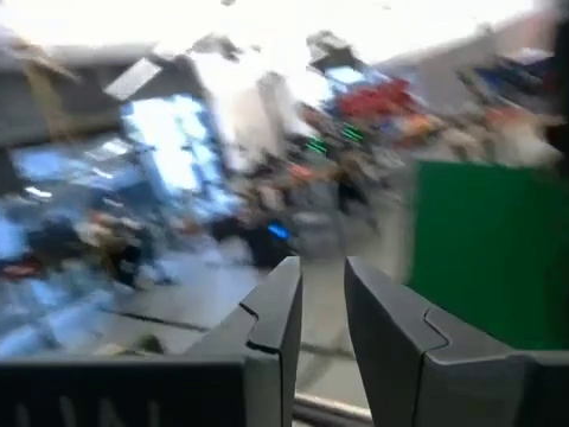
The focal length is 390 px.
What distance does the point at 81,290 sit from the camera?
12.854 feet

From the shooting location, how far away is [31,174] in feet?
12.468

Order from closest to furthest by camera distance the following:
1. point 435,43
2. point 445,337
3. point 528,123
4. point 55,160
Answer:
point 445,337 → point 528,123 → point 435,43 → point 55,160

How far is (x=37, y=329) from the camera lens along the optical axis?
3681mm

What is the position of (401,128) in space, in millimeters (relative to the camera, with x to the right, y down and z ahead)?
(1135, -823, 3738)

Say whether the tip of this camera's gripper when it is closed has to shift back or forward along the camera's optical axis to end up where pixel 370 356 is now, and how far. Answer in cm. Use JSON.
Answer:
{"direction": "back", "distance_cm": 2.4}

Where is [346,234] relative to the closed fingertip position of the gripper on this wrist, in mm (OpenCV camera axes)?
(595, 183, 3674)

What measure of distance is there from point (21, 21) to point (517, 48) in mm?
4297

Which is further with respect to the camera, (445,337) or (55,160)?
(55,160)

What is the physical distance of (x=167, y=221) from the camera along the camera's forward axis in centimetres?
436.4

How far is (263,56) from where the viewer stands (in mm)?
4103

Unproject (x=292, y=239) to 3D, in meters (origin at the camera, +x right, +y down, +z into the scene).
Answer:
(0.076, 0.243, 3.722)

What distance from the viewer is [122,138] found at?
4212 millimetres

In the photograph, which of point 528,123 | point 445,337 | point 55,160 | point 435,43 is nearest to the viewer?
point 445,337

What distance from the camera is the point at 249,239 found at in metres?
3.764

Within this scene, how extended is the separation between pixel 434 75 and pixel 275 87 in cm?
162.1

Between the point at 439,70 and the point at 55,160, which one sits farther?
the point at 55,160

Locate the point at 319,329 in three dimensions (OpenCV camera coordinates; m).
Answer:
(0.228, 0.750, 2.518)

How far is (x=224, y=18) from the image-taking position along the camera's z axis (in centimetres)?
405.4

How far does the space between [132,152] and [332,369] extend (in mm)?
3251

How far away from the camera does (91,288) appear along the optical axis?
13.022 feet

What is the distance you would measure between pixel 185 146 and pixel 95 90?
1065mm

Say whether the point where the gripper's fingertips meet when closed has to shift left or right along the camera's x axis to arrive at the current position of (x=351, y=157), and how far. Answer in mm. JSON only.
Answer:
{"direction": "right", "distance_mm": 635}

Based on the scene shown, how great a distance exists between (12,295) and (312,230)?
2.842 meters

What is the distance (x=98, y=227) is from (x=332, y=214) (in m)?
2.395

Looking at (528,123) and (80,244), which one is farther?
(80,244)

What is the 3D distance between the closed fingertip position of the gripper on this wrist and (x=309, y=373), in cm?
217.7
